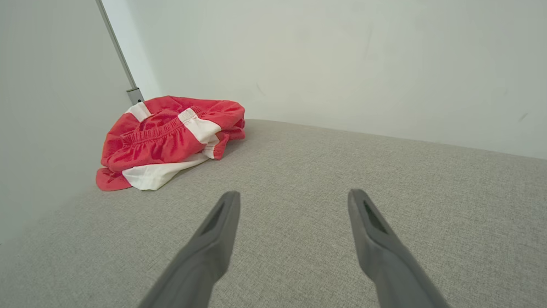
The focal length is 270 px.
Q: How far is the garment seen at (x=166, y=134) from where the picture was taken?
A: Roughly 0.415 m.
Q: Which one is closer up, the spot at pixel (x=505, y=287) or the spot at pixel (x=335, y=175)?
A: The spot at pixel (x=505, y=287).
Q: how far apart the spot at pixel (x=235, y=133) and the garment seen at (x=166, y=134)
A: Roughly 0.101 m.
